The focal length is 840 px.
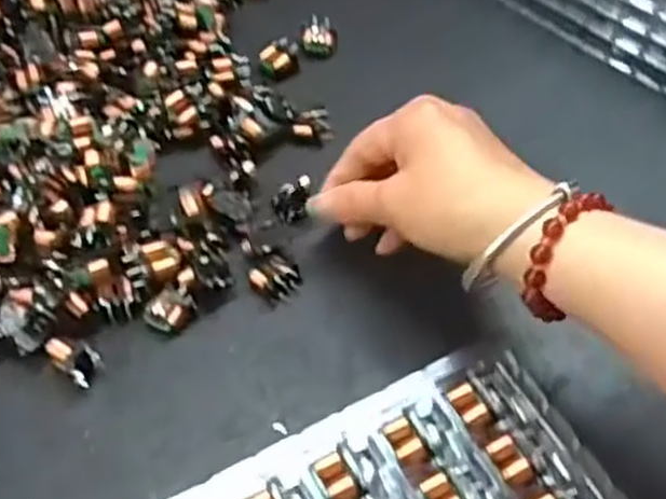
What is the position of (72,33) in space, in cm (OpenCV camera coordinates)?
(-15.0, -12.4, 48.2)

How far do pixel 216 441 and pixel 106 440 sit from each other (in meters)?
0.049

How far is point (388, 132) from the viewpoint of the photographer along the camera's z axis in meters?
0.373

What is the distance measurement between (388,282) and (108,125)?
17.7cm

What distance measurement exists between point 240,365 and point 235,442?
0.038 m

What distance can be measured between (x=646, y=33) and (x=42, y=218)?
359mm

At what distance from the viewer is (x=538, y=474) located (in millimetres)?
334

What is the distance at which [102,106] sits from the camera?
474mm

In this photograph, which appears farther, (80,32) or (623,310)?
(80,32)

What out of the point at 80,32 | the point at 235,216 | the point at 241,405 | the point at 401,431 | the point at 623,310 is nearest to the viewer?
the point at 623,310

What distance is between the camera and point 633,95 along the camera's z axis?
0.497 meters

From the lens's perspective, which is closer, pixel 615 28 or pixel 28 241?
pixel 28 241

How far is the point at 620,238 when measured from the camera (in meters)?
0.308

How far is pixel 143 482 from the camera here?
0.361m

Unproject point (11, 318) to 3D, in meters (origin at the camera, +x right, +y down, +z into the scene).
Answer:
(-0.146, 0.031, 0.380)

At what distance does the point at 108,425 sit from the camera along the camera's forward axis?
37.6 cm

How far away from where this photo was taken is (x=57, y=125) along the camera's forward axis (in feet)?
1.447

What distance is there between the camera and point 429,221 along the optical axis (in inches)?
13.97

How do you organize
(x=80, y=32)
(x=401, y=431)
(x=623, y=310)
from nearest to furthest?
(x=623, y=310) → (x=401, y=431) → (x=80, y=32)

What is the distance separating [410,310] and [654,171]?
0.576 ft

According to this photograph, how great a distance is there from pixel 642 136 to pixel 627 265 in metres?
0.212

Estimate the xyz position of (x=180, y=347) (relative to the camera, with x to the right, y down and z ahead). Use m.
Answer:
(-0.072, 0.046, 0.397)
